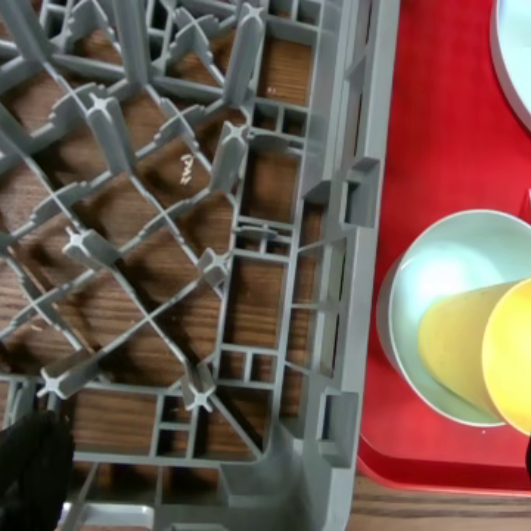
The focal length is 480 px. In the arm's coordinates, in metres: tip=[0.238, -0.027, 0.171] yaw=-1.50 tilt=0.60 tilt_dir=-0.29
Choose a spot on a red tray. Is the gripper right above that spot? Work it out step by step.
Red tray: at (468, 160)
Going straight down, the gripper lands at: (224, 359)
Gap right in the picture ≈ 0.161 m
Gap up in the picture ≈ 0.130 m
Picture right, in the arm's axes = (cos(yaw), sin(yaw)) = (cos(-1.50), sin(-1.50)) = (0.071, -0.997)
Picture up, in the arm's axes = (-sin(yaw), cos(yaw)) = (0.997, 0.071)
Move = gap right · picture right + gap up · picture up = 0.161 · (0.071, -0.997) + 0.130 · (0.997, 0.071) = (0.141, -0.151) m
New position = tip + move = (0.238, -0.027) + (0.141, -0.151) = (0.379, -0.178) m
Length of the move = √(0.141² + (-0.151)²) = 0.207 m
Lined up (within 0.02 m)? 0.207 ≥ 0.02, so no
